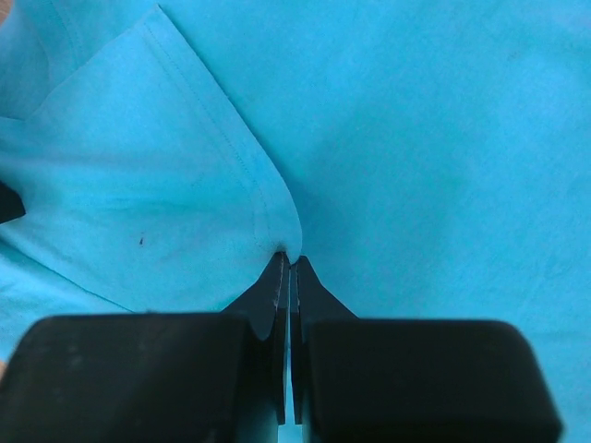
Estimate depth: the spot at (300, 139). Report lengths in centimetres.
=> 17.5
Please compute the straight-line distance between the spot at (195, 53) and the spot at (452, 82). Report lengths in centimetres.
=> 12.4
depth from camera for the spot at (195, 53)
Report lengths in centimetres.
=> 17.7
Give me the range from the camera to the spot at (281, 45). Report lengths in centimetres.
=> 17.7
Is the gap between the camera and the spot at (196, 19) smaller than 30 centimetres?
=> Yes.
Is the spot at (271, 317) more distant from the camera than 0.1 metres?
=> No.
